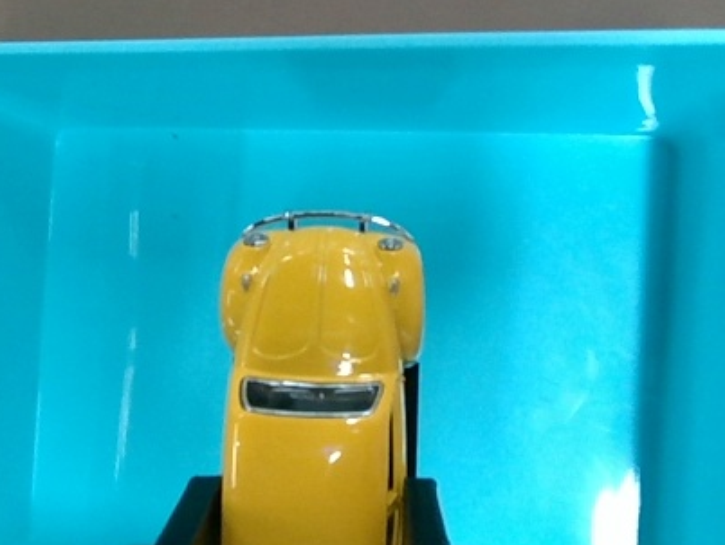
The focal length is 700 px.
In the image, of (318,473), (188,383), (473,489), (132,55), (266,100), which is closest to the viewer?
(318,473)

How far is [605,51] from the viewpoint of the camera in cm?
20.4

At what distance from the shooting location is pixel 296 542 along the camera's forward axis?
0.477 ft

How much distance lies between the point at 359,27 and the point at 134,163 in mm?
130

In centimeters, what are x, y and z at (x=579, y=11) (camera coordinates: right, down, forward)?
(9.3, -11.2, 29.6)

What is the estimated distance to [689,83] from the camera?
0.224m

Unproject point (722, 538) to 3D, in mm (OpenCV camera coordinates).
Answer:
(109, 81, 214)

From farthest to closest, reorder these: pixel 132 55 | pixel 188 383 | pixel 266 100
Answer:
1. pixel 188 383
2. pixel 266 100
3. pixel 132 55

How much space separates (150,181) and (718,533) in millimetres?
280

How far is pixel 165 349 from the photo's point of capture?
1.132ft

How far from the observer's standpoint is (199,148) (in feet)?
1.111

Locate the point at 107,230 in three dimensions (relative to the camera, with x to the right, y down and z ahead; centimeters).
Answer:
(-12.9, -2.2, 35.2)

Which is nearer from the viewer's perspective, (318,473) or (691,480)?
(318,473)

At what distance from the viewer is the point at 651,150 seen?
288 mm

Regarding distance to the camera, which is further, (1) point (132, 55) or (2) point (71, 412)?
(2) point (71, 412)

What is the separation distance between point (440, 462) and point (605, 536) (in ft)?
0.244

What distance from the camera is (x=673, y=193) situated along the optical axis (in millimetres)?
285

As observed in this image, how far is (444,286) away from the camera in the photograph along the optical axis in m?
0.312

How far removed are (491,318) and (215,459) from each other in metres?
0.149

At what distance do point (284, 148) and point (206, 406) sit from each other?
0.130m

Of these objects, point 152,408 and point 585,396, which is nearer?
point 585,396

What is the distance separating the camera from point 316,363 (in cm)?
15.1

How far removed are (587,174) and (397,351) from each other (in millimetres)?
172
